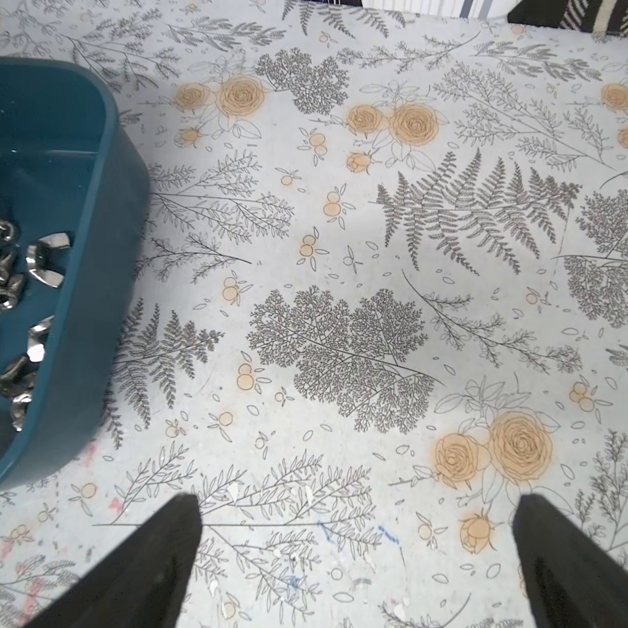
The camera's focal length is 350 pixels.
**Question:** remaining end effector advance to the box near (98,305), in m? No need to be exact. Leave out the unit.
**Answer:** 0.12

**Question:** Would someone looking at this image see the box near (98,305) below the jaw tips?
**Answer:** no

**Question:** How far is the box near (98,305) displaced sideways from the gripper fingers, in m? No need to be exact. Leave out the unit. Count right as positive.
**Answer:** -0.15

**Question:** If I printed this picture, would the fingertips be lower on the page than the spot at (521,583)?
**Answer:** no

